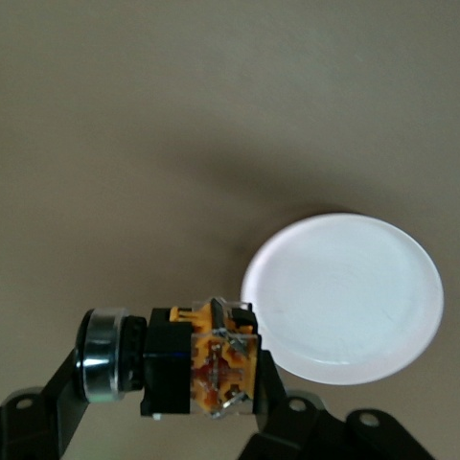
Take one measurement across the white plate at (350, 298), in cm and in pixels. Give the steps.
True size ≈ 18.1 cm
Edges: (309, 218), (382, 378)
Apparent size = √((382 − 309)² + (378 − 218)²) = 176 px
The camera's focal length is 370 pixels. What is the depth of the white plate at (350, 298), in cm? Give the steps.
Depth = focal length × true size ÷ apparent size = 370 × 18.1 ÷ 176 = 38.1 cm
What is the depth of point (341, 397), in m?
0.410
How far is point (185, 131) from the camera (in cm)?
35.3
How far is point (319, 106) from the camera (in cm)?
32.4
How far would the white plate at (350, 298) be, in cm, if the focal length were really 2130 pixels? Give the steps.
Depth = focal length × true size ÷ apparent size = 2130 × 18.1 ÷ 176 = 219.1 cm
